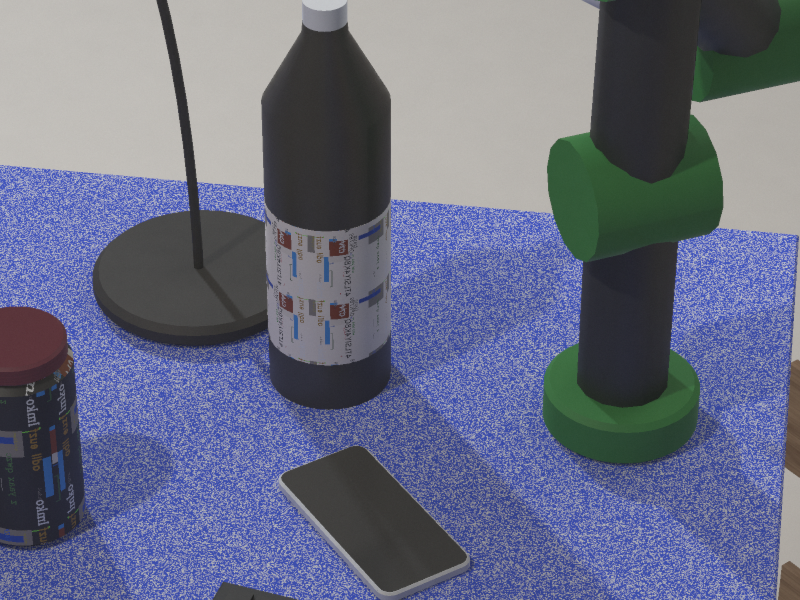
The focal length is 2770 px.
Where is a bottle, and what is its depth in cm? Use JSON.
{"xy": [327, 217], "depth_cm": 187.8}
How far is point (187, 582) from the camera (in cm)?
182.8
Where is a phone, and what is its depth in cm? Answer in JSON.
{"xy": [373, 523], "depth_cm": 186.4}
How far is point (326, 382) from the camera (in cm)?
196.2
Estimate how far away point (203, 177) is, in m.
3.905
